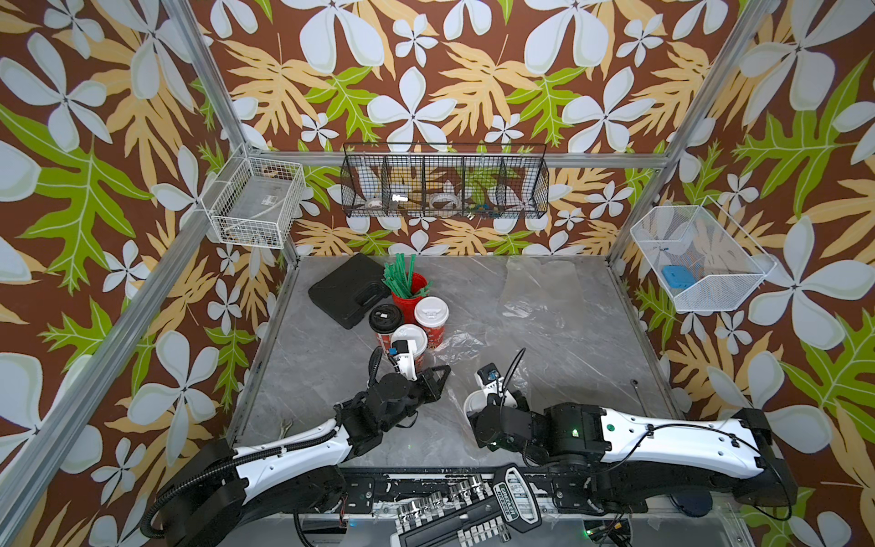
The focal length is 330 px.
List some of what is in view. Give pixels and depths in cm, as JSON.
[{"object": "socket wrench set tray", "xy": [512, 497], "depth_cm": 74.2}, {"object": "black mounting rail", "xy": [379, 490], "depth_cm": 76.1}, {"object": "black plastic case", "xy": [345, 294], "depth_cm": 106.0}, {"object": "clear plastic bag", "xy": [536, 293], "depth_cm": 108.6}, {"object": "black wire basket", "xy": [403, 179], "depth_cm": 101.1}, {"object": "green wrapped straws bundle", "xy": [396, 276], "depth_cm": 94.9}]
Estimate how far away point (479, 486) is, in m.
0.75
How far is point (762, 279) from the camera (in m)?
0.68
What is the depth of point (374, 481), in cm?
77.8
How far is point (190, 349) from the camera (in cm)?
74.0
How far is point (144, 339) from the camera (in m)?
0.62
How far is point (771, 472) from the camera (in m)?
0.39
